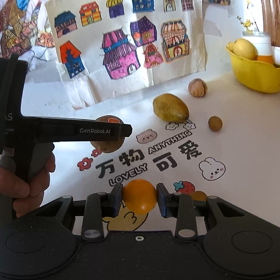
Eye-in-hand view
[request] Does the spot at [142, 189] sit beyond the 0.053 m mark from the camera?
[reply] yes
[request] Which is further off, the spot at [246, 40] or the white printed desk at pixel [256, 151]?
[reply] the spot at [246, 40]
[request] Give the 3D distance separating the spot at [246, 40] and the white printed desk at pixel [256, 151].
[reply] approx. 0.259 m
